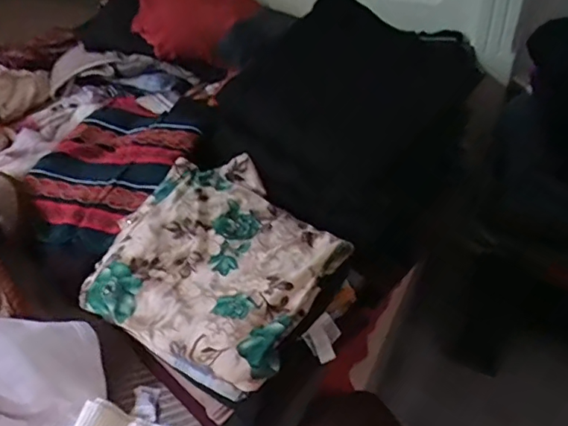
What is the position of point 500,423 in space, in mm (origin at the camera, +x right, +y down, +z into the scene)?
(449, 436, 1092)

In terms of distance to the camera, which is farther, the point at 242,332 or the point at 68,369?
the point at 68,369

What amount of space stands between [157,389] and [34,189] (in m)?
0.323

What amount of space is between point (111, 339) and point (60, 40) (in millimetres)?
723

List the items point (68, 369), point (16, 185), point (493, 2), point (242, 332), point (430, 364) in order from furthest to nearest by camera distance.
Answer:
point (430, 364) → point (493, 2) → point (16, 185) → point (68, 369) → point (242, 332)

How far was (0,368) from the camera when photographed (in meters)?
0.523

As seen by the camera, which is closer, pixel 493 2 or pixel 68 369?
pixel 68 369

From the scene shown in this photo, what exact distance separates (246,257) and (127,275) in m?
0.124

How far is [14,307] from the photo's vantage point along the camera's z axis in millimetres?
558

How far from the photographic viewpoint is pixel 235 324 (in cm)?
47.5

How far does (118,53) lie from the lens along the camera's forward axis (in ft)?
3.061

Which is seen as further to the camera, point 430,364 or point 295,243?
point 430,364

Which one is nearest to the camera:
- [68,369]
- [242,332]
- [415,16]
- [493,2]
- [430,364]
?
[242,332]

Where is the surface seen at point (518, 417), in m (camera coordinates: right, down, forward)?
(0.481, 0.420, 1.082)

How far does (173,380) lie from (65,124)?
541 mm

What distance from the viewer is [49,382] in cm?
53.4

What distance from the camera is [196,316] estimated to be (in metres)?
0.492

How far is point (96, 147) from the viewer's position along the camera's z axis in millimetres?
742

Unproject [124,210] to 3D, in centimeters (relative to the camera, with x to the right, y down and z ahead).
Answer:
(-20.4, -0.3, 67.4)

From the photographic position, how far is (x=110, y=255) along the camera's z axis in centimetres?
57.6

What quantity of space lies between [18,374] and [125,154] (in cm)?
32.0

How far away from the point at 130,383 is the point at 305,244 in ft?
0.814

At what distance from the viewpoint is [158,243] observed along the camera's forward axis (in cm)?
57.5
